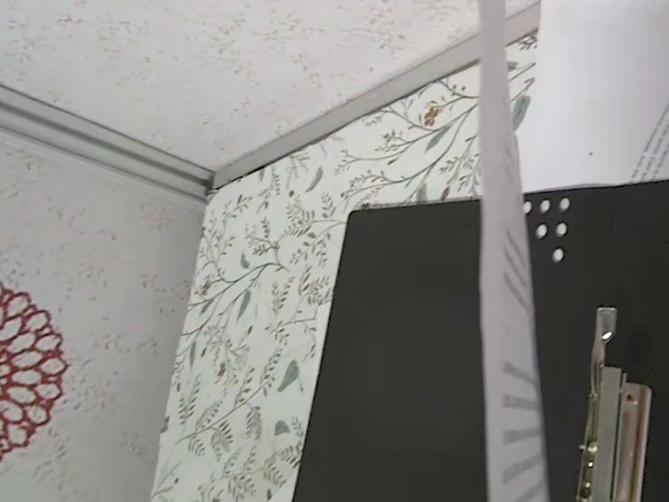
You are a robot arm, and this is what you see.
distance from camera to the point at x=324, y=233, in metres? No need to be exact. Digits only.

0.60

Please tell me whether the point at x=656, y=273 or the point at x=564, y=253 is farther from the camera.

point at x=564, y=253

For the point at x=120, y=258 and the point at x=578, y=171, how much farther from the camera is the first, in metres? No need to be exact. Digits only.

0.45

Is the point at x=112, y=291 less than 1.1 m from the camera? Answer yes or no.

yes

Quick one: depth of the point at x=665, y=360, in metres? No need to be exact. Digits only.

0.30

